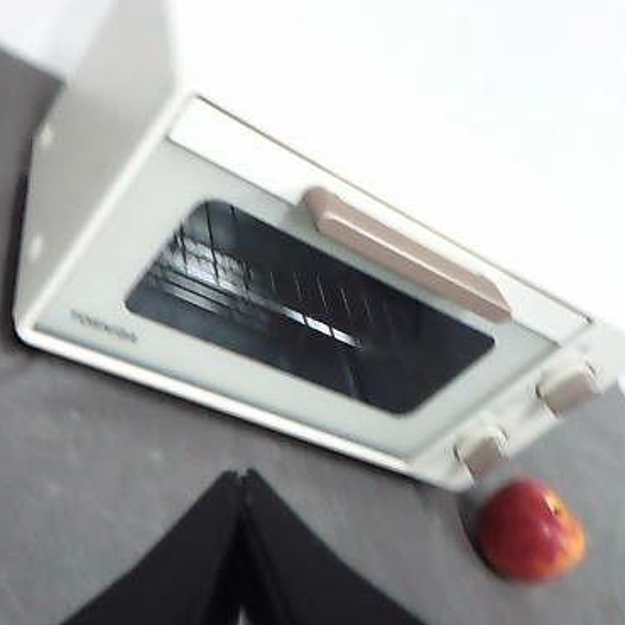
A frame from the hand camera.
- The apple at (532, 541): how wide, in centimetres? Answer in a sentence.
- Side to side, the width of the apple at (532, 541) is about 7.0 cm.
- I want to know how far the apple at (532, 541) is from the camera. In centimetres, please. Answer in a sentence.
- The distance from the camera to the apple at (532, 541) is 56.6 cm.
